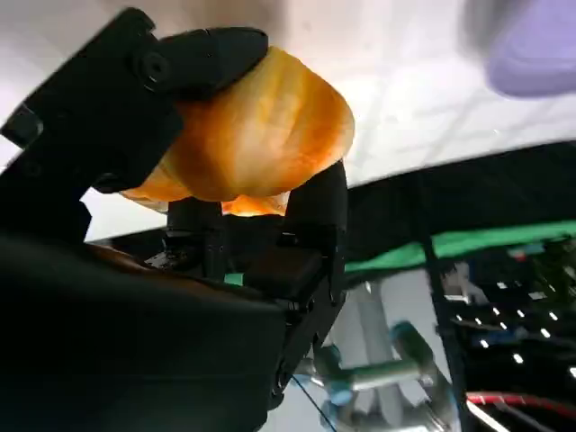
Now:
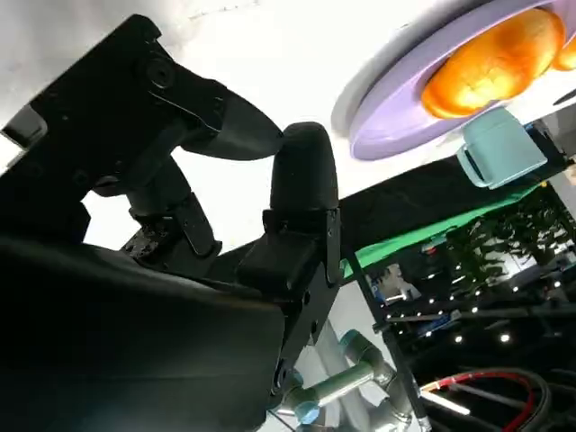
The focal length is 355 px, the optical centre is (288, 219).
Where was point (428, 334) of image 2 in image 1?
[485, 346]
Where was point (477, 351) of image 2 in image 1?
[537, 377]
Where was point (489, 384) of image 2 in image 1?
[543, 416]
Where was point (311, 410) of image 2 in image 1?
[343, 391]
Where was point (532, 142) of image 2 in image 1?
out of view
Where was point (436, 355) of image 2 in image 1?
[487, 368]
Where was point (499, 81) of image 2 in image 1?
out of view
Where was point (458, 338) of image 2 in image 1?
[518, 358]
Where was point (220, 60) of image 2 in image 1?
out of view
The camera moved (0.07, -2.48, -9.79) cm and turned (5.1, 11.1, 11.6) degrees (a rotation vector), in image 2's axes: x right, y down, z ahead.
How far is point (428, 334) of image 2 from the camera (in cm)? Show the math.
In image 1: (485, 346)
Lens distortion: small
Without the rotation = (485, 346) rotated by (-5.1, -11.1, -11.6) degrees = (430, 336)
Disparity in x = 430 − 428 = 2 px, too small to triangulate
Depth by eye ≈ 538.0 cm
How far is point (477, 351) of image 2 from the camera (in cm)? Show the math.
In image 1: (537, 377)
Lens distortion: small
Without the rotation = (537, 377) rotated by (-5.1, -11.1, -11.6) degrees = (479, 352)
Disparity in x = 479 − 477 = 2 px, too small to triangulate
Depth by eye ≈ 489.4 cm
